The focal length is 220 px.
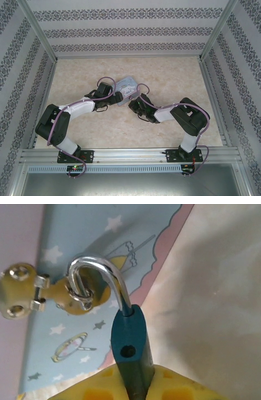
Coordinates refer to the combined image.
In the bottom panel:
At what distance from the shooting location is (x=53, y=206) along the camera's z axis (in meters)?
0.06

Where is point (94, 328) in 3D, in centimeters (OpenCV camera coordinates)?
(-1.8, 1.3, 11.0)

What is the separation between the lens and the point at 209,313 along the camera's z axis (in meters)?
0.09

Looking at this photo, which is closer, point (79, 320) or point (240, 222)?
point (240, 222)

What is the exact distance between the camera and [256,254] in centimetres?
7.1

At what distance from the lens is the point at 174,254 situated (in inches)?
3.91

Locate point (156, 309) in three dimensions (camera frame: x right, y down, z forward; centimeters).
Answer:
(1.4, 0.4, 11.2)

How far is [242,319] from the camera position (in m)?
0.08

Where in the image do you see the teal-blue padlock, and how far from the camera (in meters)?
(130,346), 0.070 meters

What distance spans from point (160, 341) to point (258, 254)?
6.2 centimetres

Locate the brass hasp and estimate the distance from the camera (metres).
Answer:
(38, 295), 0.077 metres

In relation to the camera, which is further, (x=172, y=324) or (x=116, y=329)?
(x=172, y=324)

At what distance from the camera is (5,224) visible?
0.06 meters

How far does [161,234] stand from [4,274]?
60 millimetres

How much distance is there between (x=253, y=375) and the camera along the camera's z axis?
0.250 feet

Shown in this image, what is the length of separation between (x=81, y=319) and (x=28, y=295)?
3.0cm

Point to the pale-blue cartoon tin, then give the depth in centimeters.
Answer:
(93,209), 6.7 centimeters

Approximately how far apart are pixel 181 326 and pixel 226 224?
0.05 metres

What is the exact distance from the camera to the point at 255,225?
0.231 feet
